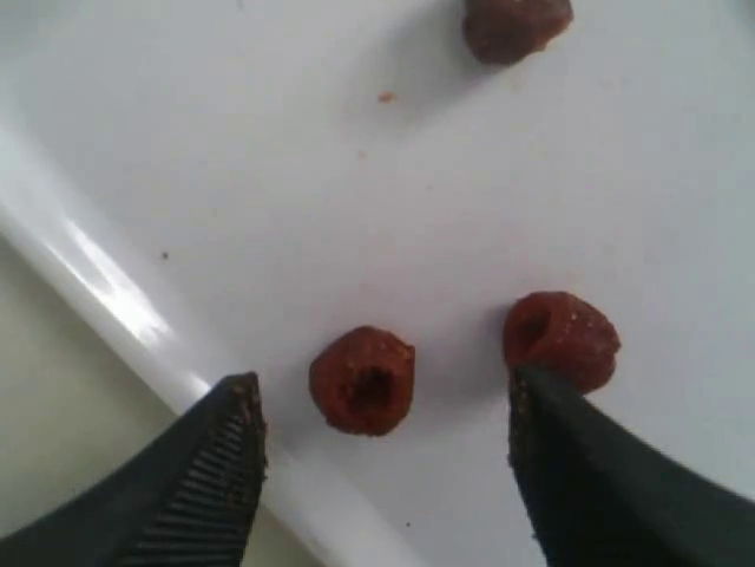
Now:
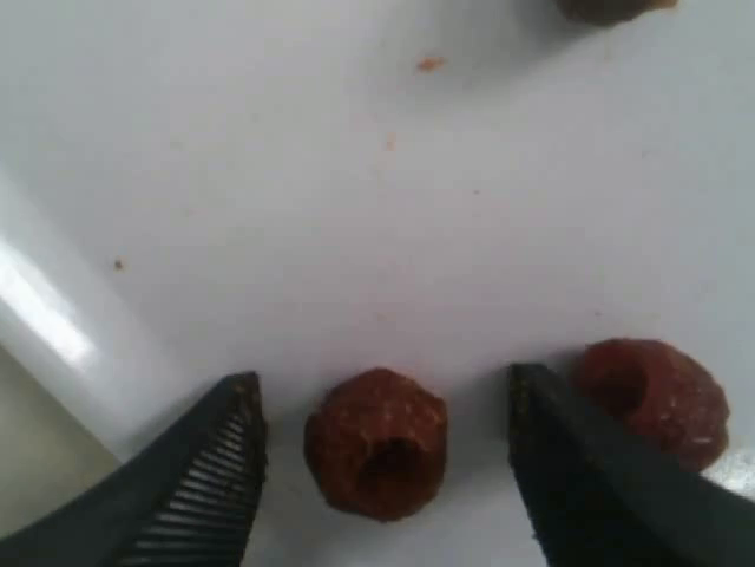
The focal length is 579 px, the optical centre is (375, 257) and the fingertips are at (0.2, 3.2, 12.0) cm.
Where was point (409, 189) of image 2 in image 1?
[379, 189]
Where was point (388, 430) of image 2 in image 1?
[368, 360]
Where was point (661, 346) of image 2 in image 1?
[565, 295]
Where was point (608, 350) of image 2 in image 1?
[529, 301]
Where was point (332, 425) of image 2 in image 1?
[328, 362]
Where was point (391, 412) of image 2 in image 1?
[371, 349]
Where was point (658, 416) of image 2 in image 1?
[555, 341]
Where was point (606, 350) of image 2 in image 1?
[528, 301]
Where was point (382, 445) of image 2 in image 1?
[365, 372]
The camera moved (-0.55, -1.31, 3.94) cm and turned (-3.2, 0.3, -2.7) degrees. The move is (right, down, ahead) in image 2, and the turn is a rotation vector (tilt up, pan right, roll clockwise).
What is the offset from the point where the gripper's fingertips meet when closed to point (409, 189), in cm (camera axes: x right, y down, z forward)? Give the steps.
Same point in image 1: (379, 189)
Lens distortion: small
Corrected for the turn = (379, 189) rotated by (3.2, -0.3, 2.7) degrees = (380, 156)
Shift in y = 156 - 189 = -33 px
Pixels from centre = 156 - 257 = -101 px
Depth = (focal length * move down - pixels from centre * move ahead) / shift = (579 * (-1.31) - (-101) * 3.94) / (-33) = (-758.49 - (-397.94)) / (-33) = -360.55 / (-33) = 10.9 cm
Right of the camera = (x - centre x) * depth / focal length = (409 - 375) * 10.9 / 579 = 0.6 cm
Down from the camera = (y - centre y) * depth / focal length = (189 - 257) * 10.9 / 579 = -1.3 cm
From the fingertips = (right, down, depth) - fingertips = (0.6, -1.3, 10.9) - (0.2, 3.2, 12.0) = (0.4, -4.5, -1.1) cm
Between the fingers? no
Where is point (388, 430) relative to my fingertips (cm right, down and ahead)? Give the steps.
Same point in image 1: (368, 360)
Lens distortion: small
Corrected for the turn = (368, 360) rotated by (3.2, -0.3, 2.7) degrees = (361, 326)
Shift in y = 326 - 430 = -104 px
Pixels from centre = 326 - 257 = 69 px
Depth = (focal length * move down - pixels from centre * move ahead) / shift = (579 * (-1.31) - 69 * 3.94) / (-104) = (-758.49 - 271.86) / (-104) = -1030.35 / (-104) = 9.9 cm
Right of the camera = (x - centre x) * depth / focal length = (388 - 375) * 9.9 / 579 = 0.2 cm
Down from the camera = (y - centre y) * depth / focal length = (430 - 257) * 9.9 / 579 = 3.0 cm
From the fingertips = (right, down, depth) - fingertips = (0.2, 3.0, 9.9) - (0.2, 3.2, 12.0) = (0.0, -0.2, -2.1) cm
Between the fingers? yes
